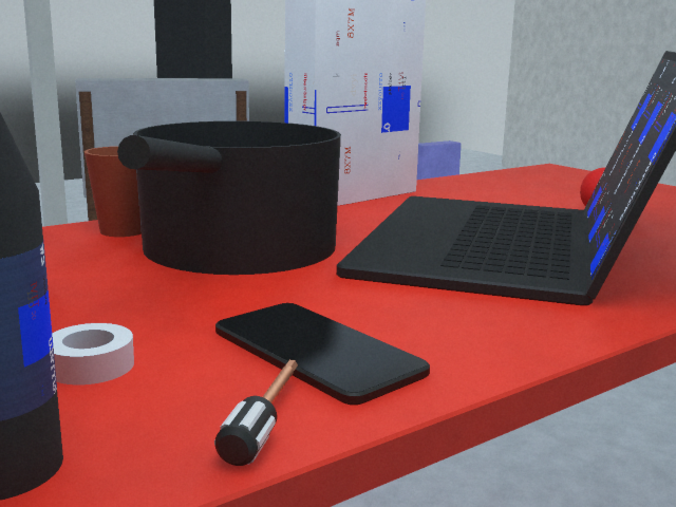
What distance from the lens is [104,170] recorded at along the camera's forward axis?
30.26 inches

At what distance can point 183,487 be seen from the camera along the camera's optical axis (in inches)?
14.33

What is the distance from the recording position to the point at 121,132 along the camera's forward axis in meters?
1.870

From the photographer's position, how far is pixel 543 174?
120.9cm

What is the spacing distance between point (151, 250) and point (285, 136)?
0.208 m

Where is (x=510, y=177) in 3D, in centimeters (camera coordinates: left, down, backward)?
(-26.8, -11.7, -117.6)

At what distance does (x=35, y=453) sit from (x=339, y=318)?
10.69 inches

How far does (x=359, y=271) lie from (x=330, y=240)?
79 mm

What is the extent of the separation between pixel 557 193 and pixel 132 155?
728mm

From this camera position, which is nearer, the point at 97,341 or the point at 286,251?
the point at 97,341

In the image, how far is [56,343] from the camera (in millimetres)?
478

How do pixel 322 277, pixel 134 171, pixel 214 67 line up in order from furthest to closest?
1. pixel 214 67
2. pixel 134 171
3. pixel 322 277

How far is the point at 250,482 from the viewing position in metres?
0.369

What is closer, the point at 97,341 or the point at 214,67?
the point at 97,341

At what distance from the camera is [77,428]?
0.415 m

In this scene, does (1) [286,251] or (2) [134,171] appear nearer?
(1) [286,251]

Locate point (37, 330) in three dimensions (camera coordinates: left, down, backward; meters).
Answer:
(0.138, 0.035, -0.348)

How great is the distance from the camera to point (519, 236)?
0.785m

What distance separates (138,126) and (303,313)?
1.437 m

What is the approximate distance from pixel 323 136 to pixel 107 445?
46.5cm

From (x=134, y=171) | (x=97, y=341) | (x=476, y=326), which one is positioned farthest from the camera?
(x=134, y=171)

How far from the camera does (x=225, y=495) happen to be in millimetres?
358

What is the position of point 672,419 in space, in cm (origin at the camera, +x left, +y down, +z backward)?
(-88.8, 44.2, -201.3)
